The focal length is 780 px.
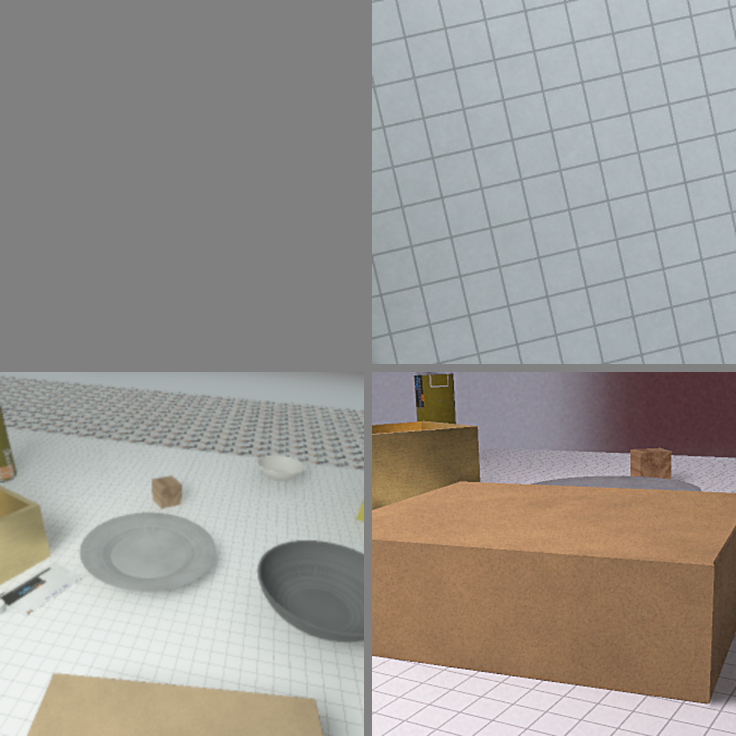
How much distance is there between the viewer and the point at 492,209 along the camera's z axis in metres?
0.31

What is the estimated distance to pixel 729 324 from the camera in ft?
1.07

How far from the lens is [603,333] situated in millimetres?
318

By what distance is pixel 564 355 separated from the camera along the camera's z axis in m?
0.32

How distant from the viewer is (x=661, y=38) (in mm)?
315
